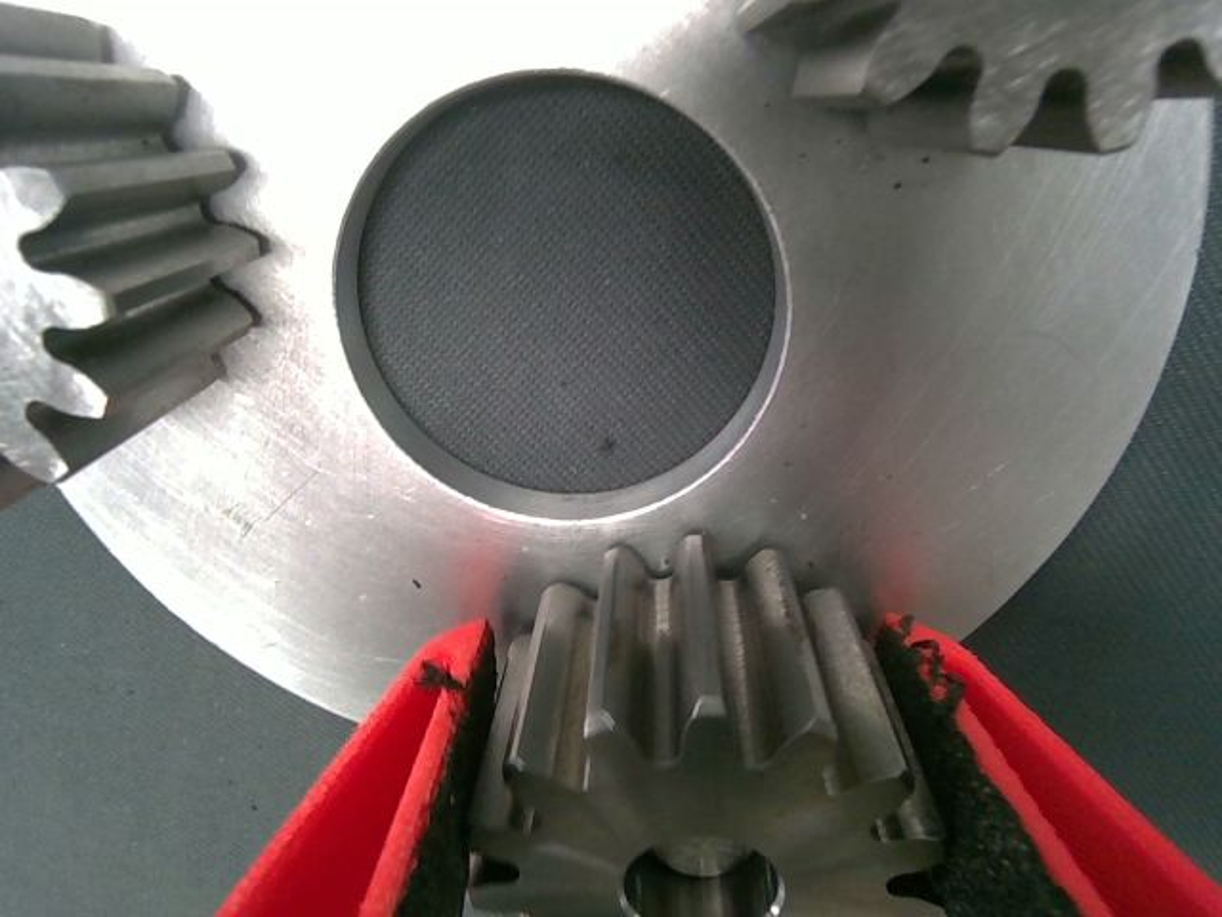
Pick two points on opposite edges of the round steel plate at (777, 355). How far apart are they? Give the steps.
Physical size ≈ 10.8 cm
Opposite edges: (226, 359), (1165, 353)
Size in the image = √((1165 - 226)² + (359 - 353)²) = 939 px
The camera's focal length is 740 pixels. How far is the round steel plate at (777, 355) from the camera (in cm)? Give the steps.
Depth = focal length · physical size / size in the image = 740 · 10.8 / 939 = 8.5 cm
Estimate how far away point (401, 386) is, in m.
0.094
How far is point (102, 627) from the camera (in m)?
0.113
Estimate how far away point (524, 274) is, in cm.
8.8
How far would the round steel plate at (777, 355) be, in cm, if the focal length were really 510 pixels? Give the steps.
Depth = focal length · physical size / size in the image = 510 · 10.8 / 939 = 5.9 cm
